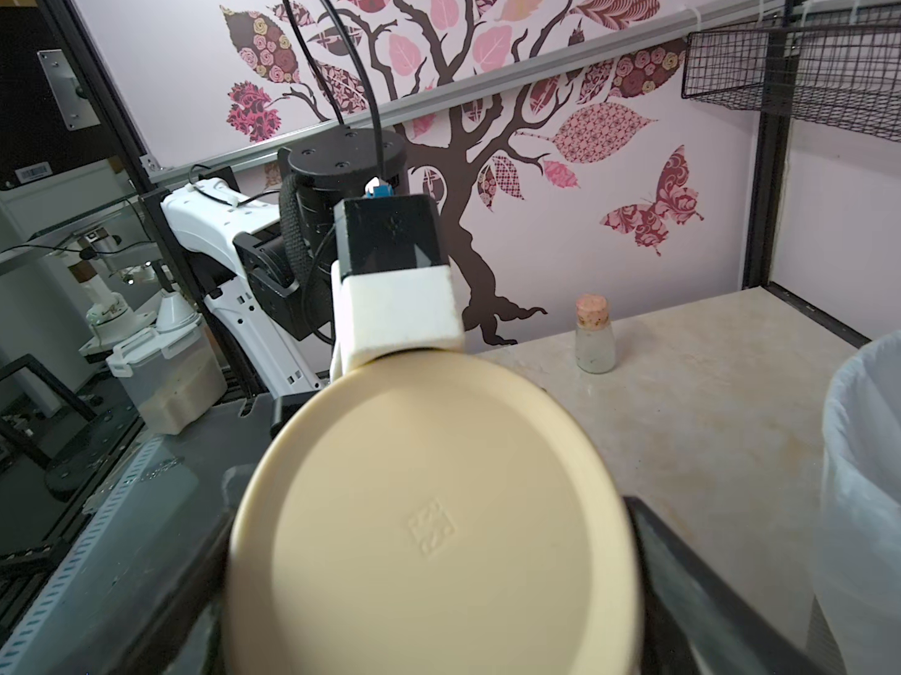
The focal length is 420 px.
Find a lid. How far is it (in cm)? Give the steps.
Pixel: (433, 534)
Endpoints: (238, 512), (626, 512)
Apparent span = 626 − 238 = 388 px
True span ≈ 7.2 cm
Distance = focal length × true span / apparent span = 420 × 7.2 / 388 = 7.8 cm
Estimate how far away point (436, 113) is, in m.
0.675
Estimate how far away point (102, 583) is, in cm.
57.7
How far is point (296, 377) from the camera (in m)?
0.493
